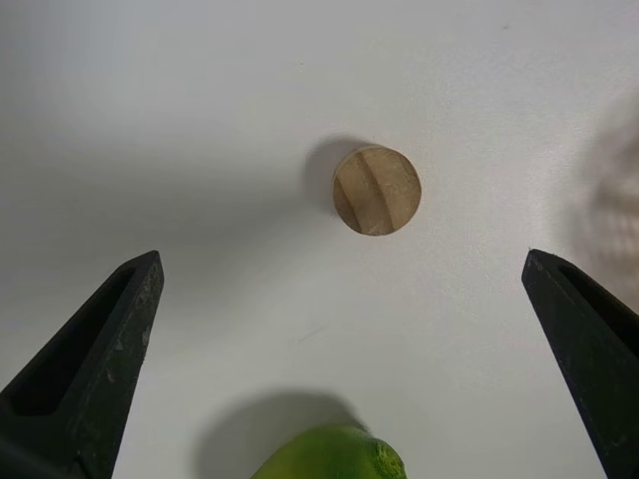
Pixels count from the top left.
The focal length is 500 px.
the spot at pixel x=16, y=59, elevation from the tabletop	0.0 in
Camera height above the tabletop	8.0 in
